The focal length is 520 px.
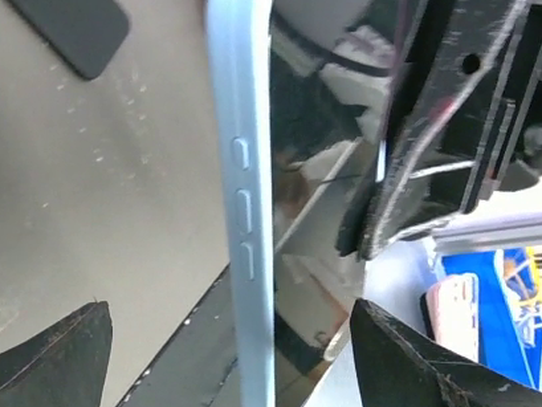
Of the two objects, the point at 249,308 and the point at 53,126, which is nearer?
the point at 249,308

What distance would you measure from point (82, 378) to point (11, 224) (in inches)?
7.88

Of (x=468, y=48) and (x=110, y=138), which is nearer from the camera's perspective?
(x=468, y=48)

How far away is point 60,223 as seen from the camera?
0.311 meters

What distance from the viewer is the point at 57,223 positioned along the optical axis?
30.9 centimetres

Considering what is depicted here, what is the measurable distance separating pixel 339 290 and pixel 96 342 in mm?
83

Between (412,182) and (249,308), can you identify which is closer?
(249,308)

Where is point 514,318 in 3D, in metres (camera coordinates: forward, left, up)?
(0.927, -0.425, -0.203)

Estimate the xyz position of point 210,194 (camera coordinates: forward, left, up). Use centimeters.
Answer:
(43.7, 5.2, 0.7)

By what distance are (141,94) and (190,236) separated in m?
0.114

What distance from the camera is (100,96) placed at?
0.356 metres

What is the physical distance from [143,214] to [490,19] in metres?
0.253

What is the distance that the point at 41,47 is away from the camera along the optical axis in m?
0.324

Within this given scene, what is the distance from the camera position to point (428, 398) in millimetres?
89

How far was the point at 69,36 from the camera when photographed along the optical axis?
337 mm

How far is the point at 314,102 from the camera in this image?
122 mm

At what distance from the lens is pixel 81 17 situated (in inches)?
13.67

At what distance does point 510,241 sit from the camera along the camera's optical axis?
0.828m

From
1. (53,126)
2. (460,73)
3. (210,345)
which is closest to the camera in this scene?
(460,73)

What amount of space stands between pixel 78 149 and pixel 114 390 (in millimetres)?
160

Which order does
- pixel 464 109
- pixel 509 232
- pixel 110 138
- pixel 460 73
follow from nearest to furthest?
pixel 460 73 < pixel 464 109 < pixel 110 138 < pixel 509 232

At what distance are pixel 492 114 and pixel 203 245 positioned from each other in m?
0.256

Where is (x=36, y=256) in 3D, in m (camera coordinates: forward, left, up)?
(0.294, 0.139, -0.031)
